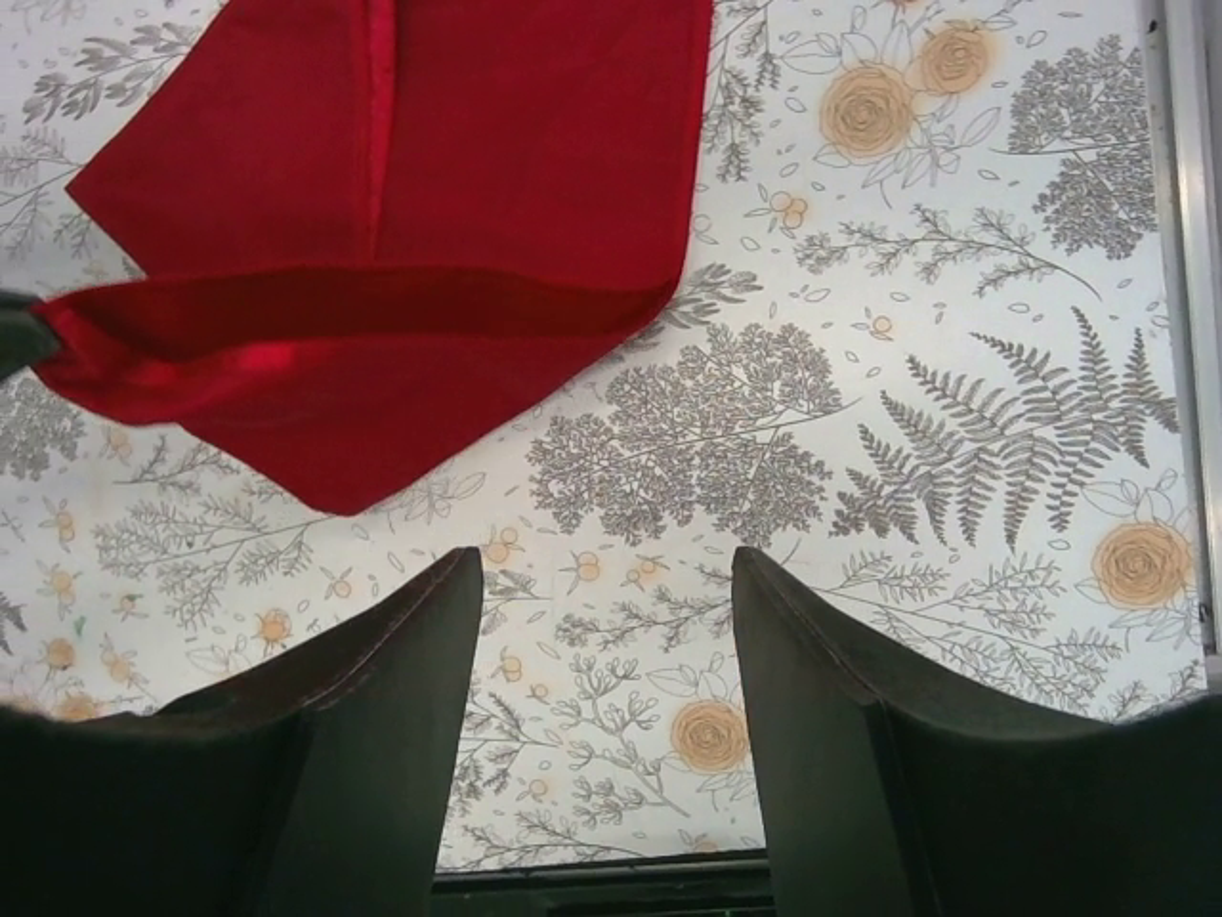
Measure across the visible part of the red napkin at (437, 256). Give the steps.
Physical span: about 28.2 cm
Edges: (134, 256), (682, 256)
Span in pixels = 682 - 134 = 548 px
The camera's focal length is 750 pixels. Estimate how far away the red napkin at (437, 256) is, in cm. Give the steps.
Depth = focal length * physical span / span in pixels = 750 * 28.2 / 548 = 38.6 cm
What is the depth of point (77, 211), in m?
0.390
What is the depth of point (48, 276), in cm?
39.8
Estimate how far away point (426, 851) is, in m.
0.107
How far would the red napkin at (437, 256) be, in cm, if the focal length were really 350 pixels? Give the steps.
Depth = focal length * physical span / span in pixels = 350 * 28.2 / 548 = 18.0 cm
